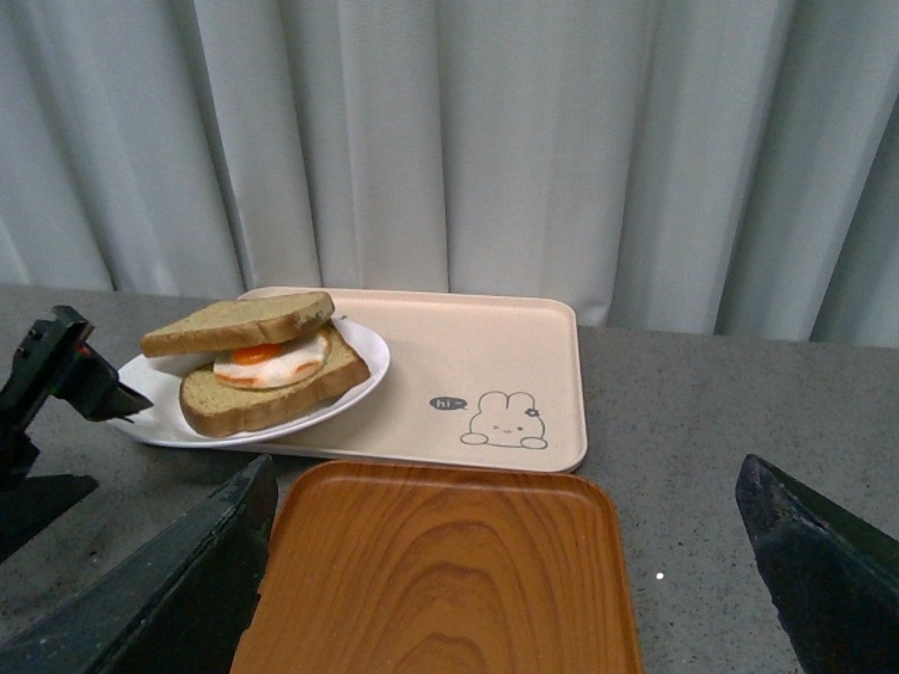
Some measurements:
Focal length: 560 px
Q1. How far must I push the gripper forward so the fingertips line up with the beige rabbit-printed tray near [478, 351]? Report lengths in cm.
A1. 39.3

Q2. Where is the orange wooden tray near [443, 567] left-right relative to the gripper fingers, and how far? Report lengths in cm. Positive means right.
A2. -1.3

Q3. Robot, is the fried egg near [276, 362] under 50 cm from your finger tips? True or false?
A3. True.

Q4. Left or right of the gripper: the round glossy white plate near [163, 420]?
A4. left

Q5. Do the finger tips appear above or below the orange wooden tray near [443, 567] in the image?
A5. Above.

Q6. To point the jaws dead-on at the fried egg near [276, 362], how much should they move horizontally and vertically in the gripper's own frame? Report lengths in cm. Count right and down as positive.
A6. [-14.0, 15.3]

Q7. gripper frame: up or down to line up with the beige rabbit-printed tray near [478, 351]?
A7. down

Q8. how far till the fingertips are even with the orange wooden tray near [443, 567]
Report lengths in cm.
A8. 15.1

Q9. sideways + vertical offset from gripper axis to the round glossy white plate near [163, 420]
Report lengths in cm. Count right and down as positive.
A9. [-24.1, 21.0]

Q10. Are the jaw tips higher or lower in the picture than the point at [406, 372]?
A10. Lower.

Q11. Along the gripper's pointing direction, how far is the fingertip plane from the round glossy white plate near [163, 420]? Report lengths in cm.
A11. 28.1

